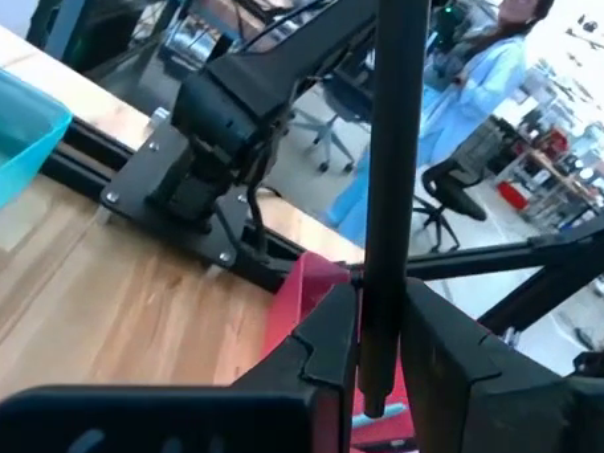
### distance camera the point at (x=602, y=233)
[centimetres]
I'd say 39.0 centimetres.

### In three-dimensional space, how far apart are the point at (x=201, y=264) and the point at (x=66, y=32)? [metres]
It's about 1.260 metres.

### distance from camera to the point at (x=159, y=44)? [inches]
Roughly 97.5 inches from the viewpoint.

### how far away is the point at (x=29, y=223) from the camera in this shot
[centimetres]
It's roughly 35.3 centimetres from the lens.

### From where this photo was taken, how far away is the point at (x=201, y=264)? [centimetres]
It's 42.9 centimetres away.

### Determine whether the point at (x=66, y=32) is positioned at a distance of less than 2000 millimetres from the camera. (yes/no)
yes

